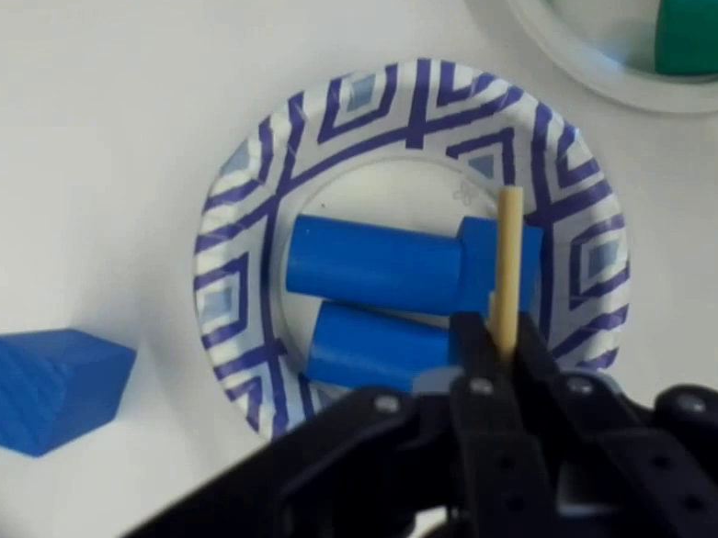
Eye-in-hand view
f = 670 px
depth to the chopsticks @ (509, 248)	6in
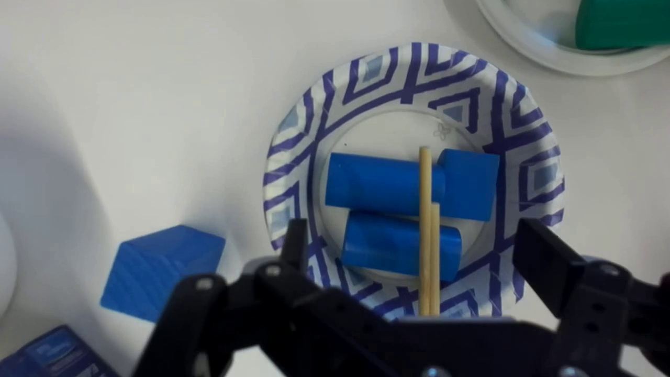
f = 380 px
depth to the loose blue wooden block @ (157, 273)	6in
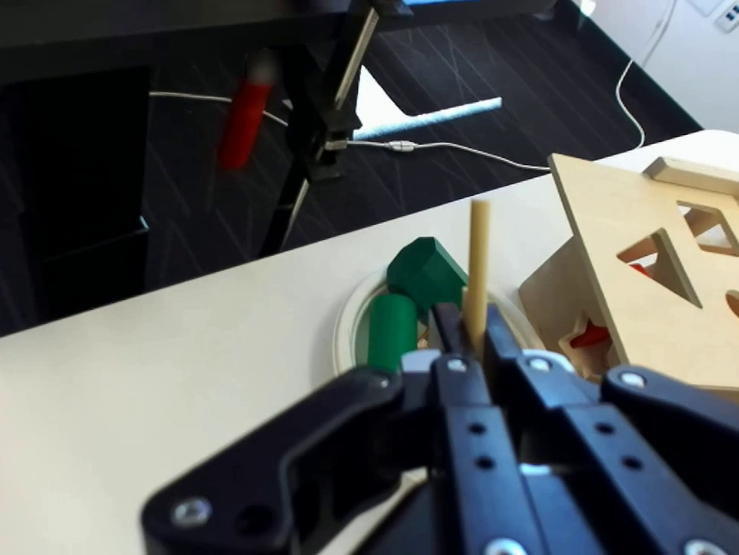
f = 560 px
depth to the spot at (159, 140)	55in
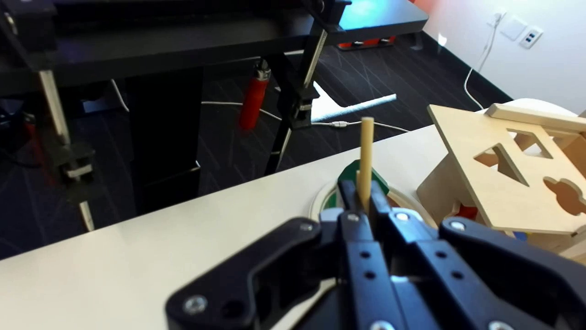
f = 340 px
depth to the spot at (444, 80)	97in
